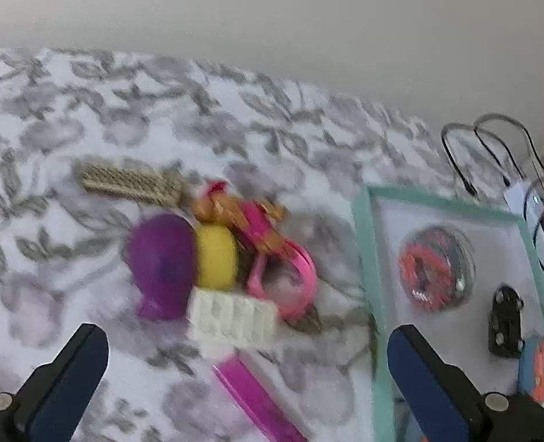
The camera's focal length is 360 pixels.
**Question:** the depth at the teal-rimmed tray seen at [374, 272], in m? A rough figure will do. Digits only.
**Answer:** 0.26

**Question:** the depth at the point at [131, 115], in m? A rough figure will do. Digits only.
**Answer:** 0.32

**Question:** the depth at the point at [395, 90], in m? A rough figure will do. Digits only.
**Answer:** 0.45

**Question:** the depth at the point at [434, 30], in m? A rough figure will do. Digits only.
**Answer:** 0.37

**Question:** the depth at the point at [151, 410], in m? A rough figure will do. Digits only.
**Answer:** 0.19

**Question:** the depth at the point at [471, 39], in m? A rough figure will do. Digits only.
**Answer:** 0.37

